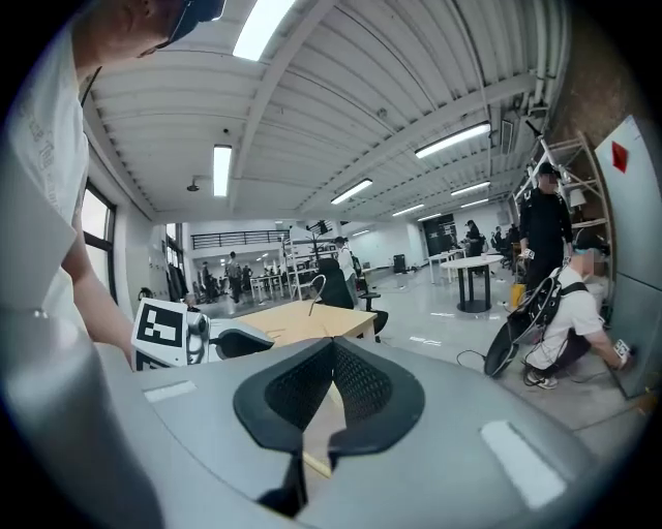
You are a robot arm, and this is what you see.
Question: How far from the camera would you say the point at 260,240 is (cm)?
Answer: 450.4

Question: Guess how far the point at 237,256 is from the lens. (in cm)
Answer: 406.0

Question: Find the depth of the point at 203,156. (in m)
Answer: 1.568

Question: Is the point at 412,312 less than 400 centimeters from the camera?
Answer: yes

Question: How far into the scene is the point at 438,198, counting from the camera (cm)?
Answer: 440.7

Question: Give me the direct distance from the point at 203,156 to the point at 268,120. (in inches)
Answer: 43.1

